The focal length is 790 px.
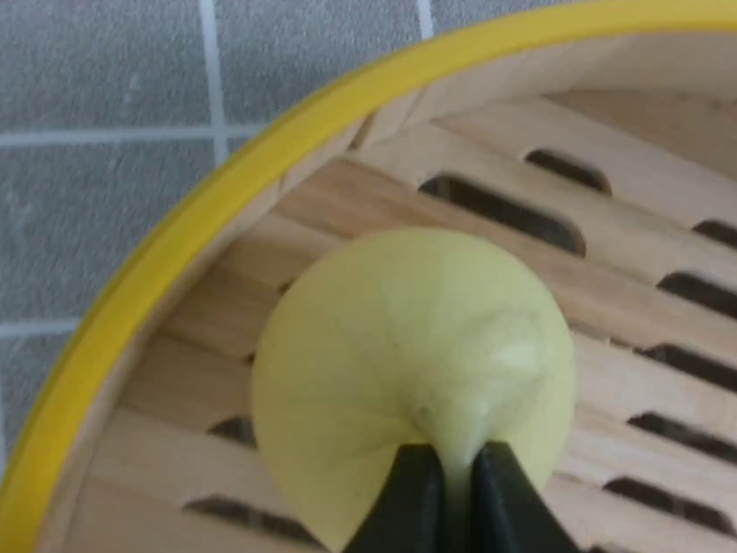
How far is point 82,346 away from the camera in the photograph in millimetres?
107

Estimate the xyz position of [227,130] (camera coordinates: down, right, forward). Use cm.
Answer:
(-3.2, -3.1, 17.8)

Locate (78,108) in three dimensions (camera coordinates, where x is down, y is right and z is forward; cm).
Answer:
(-3.5, -6.1, 17.4)

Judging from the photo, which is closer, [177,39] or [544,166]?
[544,166]

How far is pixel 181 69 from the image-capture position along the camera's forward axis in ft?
0.58

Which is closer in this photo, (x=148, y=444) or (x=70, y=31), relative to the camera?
(x=148, y=444)

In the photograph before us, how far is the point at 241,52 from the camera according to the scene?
0.592ft

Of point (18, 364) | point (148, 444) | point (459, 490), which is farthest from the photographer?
point (18, 364)

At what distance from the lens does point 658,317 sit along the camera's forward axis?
0.15 metres

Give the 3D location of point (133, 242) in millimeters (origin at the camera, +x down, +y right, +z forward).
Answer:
(-7, -49, 173)

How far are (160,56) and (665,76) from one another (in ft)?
0.34

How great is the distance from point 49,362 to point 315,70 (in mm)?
85

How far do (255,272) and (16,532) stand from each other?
2.11 inches

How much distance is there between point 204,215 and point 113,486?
0.05 metres

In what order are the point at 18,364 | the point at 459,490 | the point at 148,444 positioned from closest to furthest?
the point at 459,490
the point at 148,444
the point at 18,364

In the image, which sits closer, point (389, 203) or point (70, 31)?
point (389, 203)

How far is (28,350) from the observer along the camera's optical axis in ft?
0.55

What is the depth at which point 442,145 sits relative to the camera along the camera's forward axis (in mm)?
145

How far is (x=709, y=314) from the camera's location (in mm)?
153

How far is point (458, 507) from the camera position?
0.10 metres

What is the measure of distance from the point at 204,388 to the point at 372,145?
0.05m

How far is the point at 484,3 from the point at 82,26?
90 millimetres

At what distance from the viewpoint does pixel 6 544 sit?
104 millimetres
